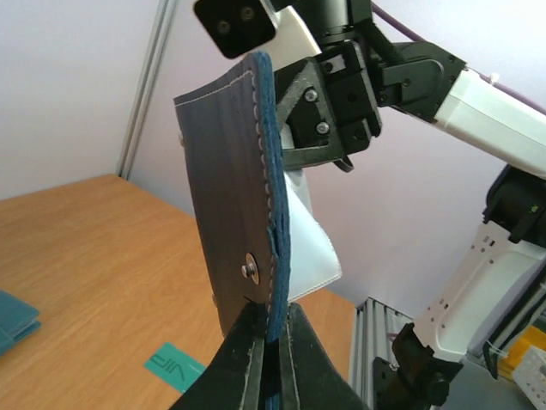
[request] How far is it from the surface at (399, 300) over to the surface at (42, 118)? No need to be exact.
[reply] About 86 cm, straight-line.
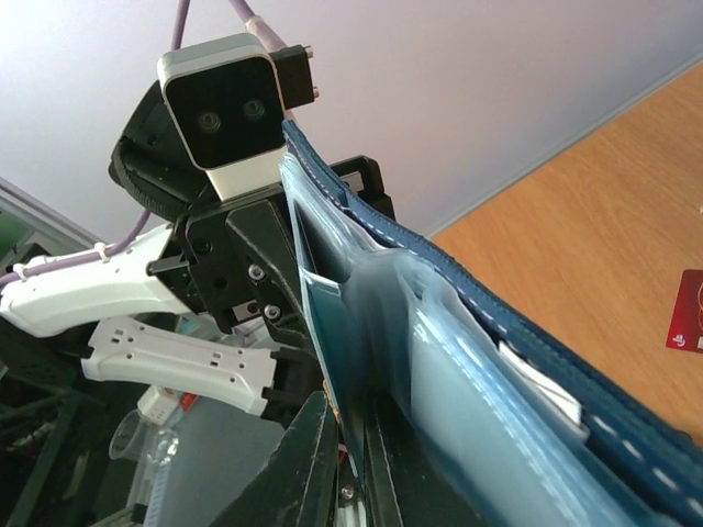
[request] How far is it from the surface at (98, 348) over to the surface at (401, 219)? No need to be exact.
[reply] About 49 cm, straight-line.
